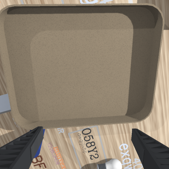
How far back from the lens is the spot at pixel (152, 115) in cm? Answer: 31.8
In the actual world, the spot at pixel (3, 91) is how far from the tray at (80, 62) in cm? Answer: 13.6
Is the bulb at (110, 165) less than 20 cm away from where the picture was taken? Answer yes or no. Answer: no
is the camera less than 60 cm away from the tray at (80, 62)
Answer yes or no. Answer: yes
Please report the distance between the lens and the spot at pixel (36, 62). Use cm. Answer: 26.1
